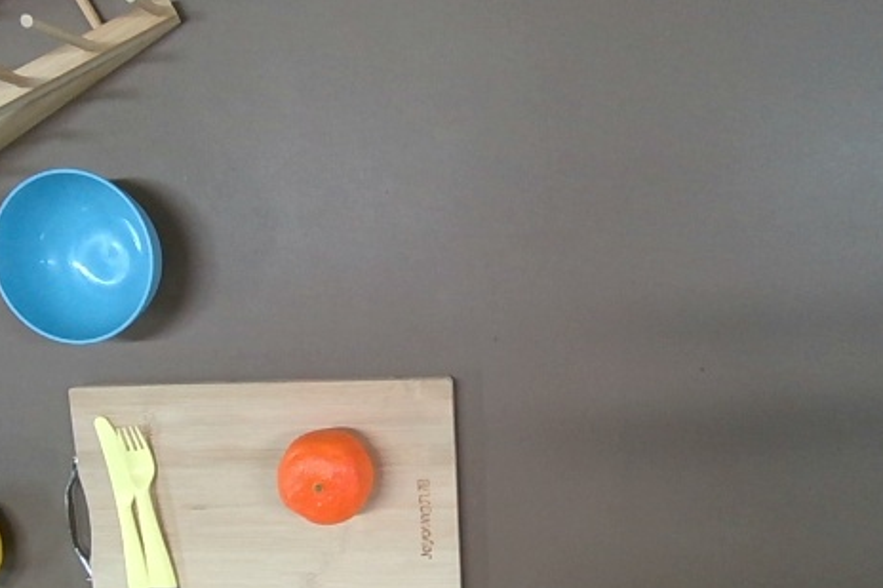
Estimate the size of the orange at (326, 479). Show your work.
Real size ~ 7.3 cm
Endpoints: (326, 429), (326, 524)
Apparent size = 524 - 429 = 95 px
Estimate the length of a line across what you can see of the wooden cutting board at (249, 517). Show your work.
Real size ~ 32.3 cm
Endpoints: (92, 521), (458, 514)
Apparent size = sqrt((458 - 92)**2 + (521 - 514)**2) = 366 px
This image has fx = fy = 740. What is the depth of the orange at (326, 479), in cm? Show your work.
Distance from the camera = focal length * real size / apparent size = 740 * 7.3 / 95 = 56.9 cm
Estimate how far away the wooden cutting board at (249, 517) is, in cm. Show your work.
Distance from the camera = focal length * real size / apparent size = 740 * 32.3 / 366 = 65.3 cm
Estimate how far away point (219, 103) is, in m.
0.592
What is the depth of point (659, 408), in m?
0.600
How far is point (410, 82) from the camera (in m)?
0.577
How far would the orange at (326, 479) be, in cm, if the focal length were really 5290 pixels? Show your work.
Distance from the camera = focal length * real size / apparent size = 5290 * 7.3 / 95 = 406.5 cm
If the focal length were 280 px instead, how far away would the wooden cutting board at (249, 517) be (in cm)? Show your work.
Distance from the camera = focal length * real size / apparent size = 280 * 32.3 / 366 = 24.7 cm
